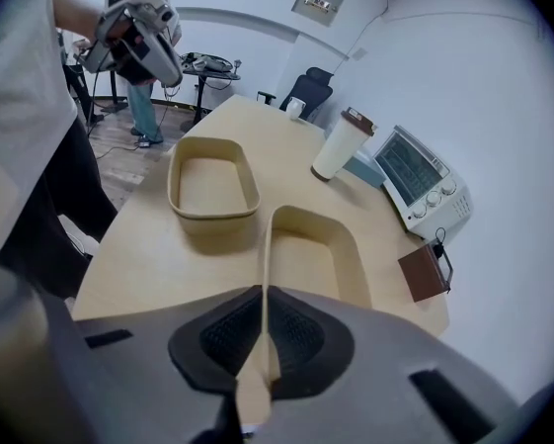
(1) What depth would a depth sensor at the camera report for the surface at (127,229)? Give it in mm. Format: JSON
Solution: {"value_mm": 143}
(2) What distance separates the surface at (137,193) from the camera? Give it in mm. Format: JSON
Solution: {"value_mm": 172}
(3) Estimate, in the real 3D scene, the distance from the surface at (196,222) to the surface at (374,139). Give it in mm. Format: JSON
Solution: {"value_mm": 1312}
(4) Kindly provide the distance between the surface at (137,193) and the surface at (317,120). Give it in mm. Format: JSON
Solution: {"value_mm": 2428}
